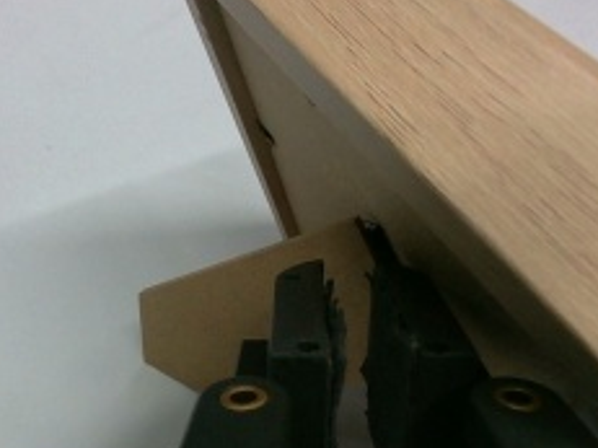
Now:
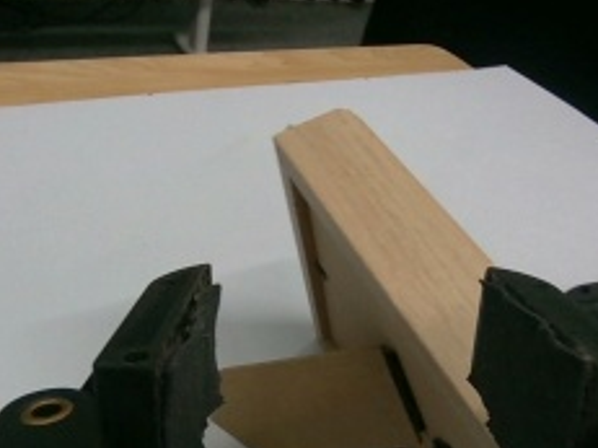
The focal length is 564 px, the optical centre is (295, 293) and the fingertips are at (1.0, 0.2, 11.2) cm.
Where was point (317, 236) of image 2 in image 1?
[252, 80]
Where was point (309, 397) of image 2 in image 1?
[254, 306]
